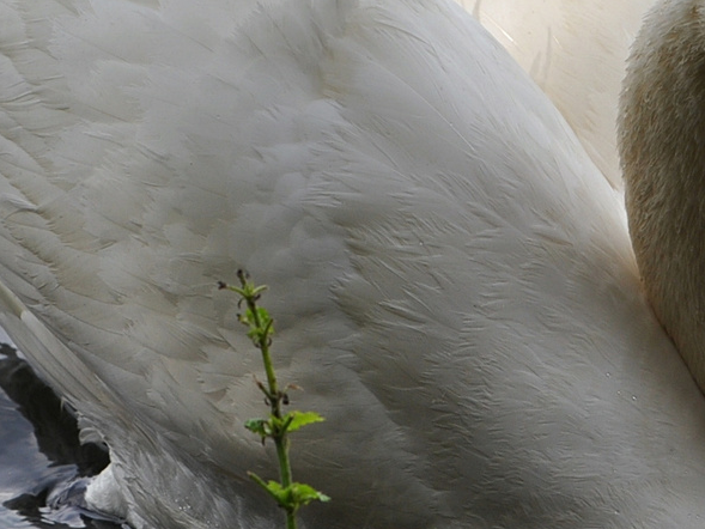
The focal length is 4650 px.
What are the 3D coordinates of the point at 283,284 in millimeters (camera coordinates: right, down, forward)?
(-124, 35, 8352)

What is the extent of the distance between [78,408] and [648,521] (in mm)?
2012

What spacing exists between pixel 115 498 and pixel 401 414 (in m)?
2.17

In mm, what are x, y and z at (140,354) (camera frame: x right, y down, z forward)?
(-399, 170, 8805)

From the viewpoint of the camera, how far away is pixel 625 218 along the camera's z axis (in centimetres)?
922

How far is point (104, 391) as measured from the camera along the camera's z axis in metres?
9.30

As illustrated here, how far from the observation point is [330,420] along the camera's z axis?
837 centimetres

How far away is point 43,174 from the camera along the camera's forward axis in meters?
8.94

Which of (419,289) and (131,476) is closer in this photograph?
(419,289)

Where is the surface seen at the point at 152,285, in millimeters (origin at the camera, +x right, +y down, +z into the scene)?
(-372, 39, 8700)

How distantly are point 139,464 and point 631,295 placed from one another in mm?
1372

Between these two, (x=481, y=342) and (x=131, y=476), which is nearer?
(x=481, y=342)

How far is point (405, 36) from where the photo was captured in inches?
328

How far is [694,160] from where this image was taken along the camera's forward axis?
8736mm

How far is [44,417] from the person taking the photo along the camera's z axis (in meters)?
11.3

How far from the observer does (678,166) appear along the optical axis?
8737 mm

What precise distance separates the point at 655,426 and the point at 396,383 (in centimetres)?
56

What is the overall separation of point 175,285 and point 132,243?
15cm

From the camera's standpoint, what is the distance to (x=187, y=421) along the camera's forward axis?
28.6ft

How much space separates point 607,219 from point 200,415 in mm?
915
